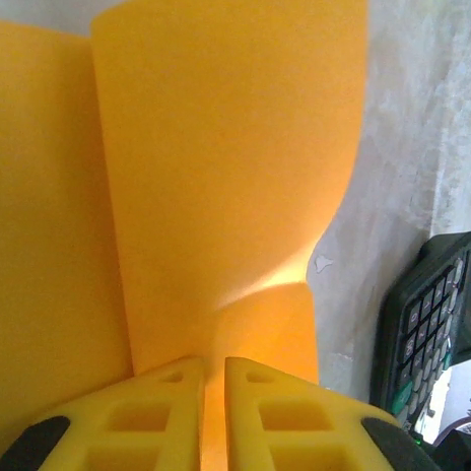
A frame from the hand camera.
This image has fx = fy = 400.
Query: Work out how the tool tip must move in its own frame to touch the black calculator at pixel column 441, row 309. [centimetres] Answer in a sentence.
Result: The hand-frame displacement from the fingertips to the black calculator at pixel column 441, row 309 is 14.9 centimetres to the right, 8.8 centimetres down and 14.2 centimetres forward.
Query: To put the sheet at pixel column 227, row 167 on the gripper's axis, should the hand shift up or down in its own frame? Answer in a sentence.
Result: To aim directly at the sheet at pixel column 227, row 167, the end effector must shift, in its own frame, up.
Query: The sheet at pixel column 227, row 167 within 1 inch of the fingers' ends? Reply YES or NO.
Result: NO
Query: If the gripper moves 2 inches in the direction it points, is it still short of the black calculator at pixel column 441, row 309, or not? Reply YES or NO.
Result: YES
